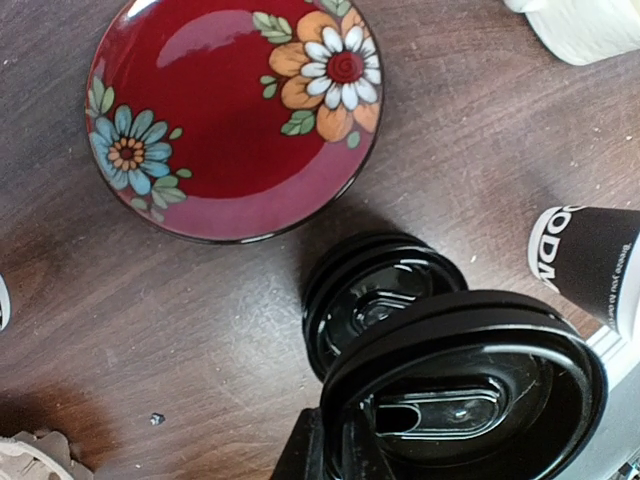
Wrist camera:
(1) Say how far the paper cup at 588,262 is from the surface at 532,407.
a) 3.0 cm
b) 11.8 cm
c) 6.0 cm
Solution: b)
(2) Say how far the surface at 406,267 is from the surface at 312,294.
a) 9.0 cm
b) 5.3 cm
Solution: b)
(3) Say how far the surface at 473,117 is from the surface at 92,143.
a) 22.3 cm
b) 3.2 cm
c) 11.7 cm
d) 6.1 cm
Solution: a)
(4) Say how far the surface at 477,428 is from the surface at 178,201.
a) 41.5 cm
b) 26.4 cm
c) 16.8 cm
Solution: c)
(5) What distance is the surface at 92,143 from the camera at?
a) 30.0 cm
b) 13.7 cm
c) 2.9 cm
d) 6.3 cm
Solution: b)
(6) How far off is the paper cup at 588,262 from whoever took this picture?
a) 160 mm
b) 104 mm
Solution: a)
